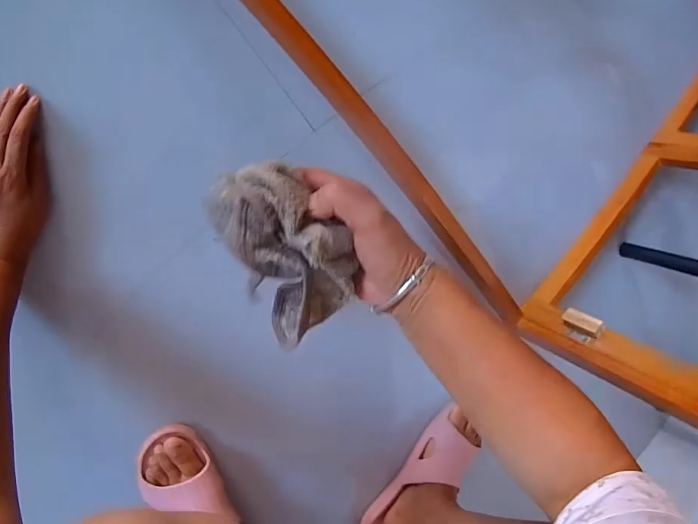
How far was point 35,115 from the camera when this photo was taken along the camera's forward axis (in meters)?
0.347

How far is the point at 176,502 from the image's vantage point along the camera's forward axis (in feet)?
1.424

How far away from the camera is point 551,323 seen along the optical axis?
0.540 metres

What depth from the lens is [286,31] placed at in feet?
1.337

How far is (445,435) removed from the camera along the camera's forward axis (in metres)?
0.574

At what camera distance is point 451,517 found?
50.3 centimetres

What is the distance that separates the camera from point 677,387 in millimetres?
355

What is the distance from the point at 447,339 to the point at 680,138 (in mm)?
605

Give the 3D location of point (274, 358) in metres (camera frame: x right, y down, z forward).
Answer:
(-0.085, 0.107, 0.517)

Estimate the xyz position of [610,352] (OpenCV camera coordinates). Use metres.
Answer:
(0.291, 0.099, 0.459)

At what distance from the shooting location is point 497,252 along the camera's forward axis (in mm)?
1220

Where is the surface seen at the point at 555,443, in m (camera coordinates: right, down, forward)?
(0.143, 0.128, 0.289)

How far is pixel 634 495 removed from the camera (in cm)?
23.1
